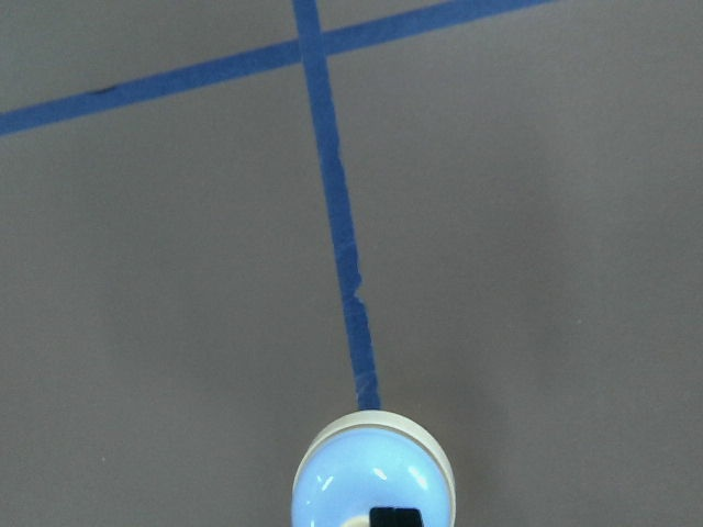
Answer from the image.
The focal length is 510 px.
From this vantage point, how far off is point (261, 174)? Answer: Around 22.4 centimetres.
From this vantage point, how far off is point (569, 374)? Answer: Around 20.7 centimetres.
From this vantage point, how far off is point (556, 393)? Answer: Around 20.8 centimetres.
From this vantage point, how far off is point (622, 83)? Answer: Around 20.1 centimetres.
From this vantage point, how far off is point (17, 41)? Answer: Around 23.6 centimetres.
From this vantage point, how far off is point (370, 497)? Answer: Around 17.9 centimetres.
